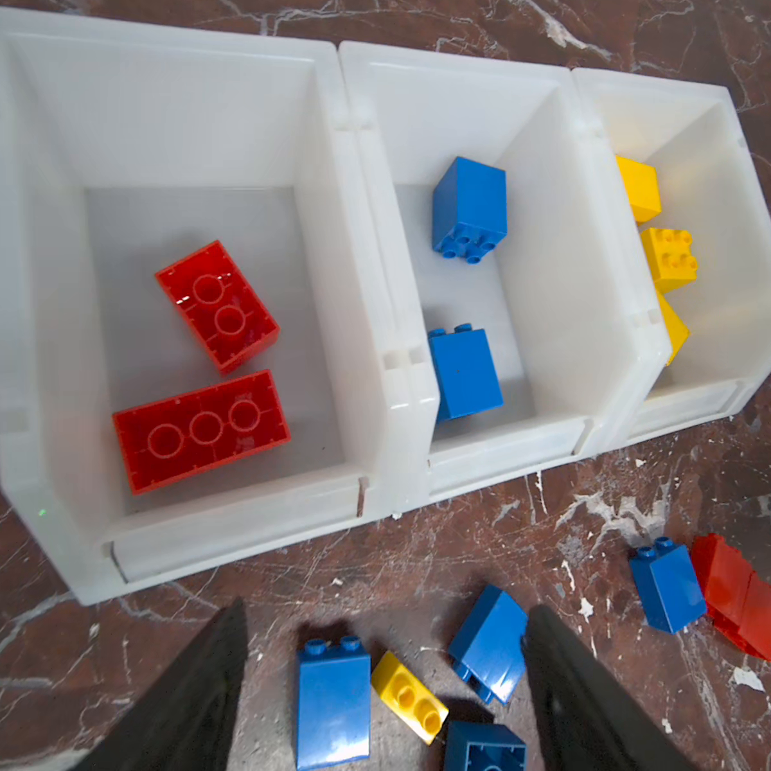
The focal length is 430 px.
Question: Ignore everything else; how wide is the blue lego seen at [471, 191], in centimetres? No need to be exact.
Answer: Approximately 4 cm.

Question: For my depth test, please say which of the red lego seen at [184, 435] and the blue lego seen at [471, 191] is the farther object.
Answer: The blue lego.

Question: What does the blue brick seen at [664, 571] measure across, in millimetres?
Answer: Approximately 36 mm.

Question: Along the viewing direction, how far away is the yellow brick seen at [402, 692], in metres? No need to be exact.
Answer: Approximately 0.19 m.

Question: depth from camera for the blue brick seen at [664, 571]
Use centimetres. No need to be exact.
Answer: Approximately 25 cm.

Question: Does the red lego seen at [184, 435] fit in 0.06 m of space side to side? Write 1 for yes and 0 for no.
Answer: 1

